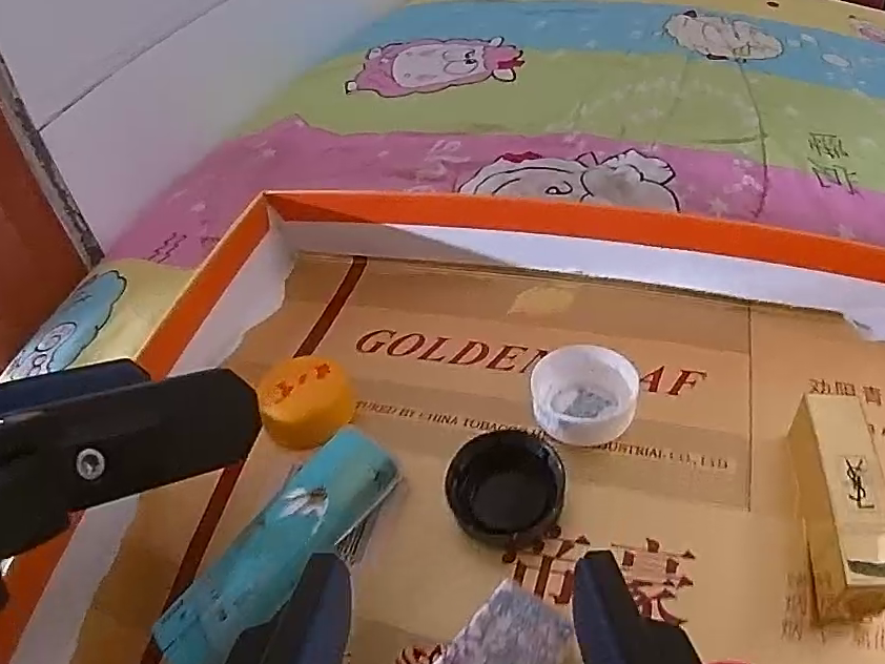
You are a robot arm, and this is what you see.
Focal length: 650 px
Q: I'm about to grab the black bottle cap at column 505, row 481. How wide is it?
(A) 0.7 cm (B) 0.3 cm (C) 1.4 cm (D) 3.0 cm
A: D
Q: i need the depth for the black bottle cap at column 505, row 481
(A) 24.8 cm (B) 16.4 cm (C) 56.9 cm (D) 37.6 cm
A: B
